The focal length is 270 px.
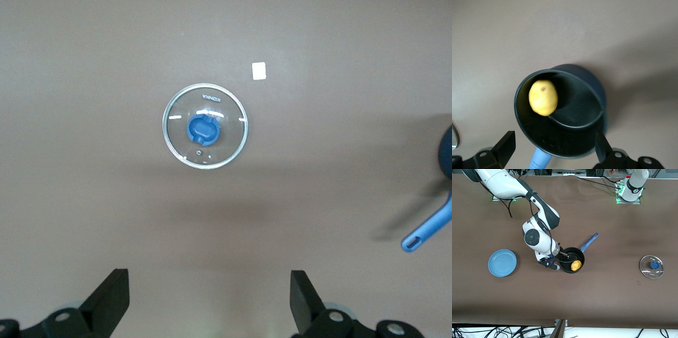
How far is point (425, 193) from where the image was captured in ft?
1.907

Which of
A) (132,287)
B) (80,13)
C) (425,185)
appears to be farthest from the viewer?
(132,287)

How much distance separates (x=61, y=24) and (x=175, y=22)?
217 millimetres

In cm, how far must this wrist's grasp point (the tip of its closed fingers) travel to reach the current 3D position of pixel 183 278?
51.1

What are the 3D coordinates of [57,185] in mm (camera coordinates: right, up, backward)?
(-368, -29, -586)

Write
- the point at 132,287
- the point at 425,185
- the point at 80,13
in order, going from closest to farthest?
1. the point at 80,13
2. the point at 425,185
3. the point at 132,287

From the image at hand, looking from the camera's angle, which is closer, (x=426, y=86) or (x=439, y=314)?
(x=426, y=86)

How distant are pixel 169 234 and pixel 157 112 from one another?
0.877ft

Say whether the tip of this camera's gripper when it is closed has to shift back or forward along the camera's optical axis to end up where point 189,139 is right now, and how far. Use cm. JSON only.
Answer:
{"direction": "forward", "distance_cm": 39.7}

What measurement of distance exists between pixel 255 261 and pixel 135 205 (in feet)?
0.965

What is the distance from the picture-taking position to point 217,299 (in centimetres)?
64.3

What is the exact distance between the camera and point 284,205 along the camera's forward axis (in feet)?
1.936

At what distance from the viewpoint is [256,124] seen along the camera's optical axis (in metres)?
0.554

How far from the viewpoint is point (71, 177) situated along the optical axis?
58.2cm

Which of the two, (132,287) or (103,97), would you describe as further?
(132,287)

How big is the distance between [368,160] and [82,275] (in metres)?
0.688

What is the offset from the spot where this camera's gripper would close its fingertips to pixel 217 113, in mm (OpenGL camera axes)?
(-10, 180, -385)

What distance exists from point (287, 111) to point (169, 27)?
277 mm

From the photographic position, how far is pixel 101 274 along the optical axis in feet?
2.075

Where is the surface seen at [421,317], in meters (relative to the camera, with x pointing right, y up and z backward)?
(0.459, -0.348, -0.647)

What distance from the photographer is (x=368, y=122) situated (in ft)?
1.804

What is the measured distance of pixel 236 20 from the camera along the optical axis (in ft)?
1.678

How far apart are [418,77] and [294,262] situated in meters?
0.459

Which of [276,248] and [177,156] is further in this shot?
[276,248]

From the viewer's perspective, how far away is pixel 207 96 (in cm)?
54.2

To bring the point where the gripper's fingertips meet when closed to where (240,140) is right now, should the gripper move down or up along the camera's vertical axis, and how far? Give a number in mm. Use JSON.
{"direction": "up", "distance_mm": 127}

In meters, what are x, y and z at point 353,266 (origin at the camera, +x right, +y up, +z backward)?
(0.286, -0.216, -0.620)
